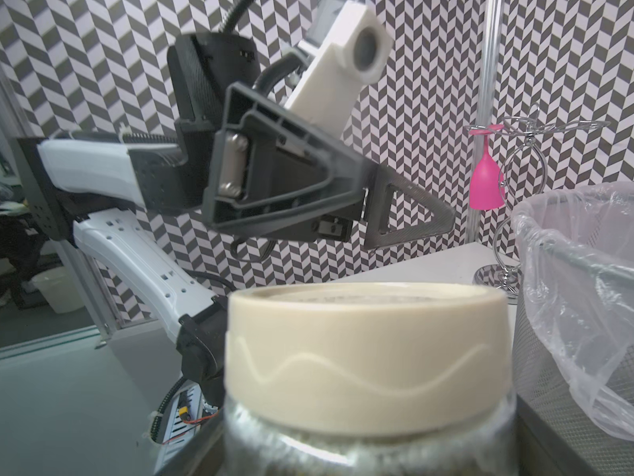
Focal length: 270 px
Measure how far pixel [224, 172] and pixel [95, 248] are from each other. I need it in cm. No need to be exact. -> About 34 centimeters.
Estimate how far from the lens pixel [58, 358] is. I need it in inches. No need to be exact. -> About 23 inches.
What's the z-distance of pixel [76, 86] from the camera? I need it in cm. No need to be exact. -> About 53 centimeters.
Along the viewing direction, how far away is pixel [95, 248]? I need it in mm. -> About 380 millimeters.
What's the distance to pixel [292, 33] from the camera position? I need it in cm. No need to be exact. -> About 59 centimeters.
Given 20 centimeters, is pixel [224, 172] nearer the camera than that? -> Yes.
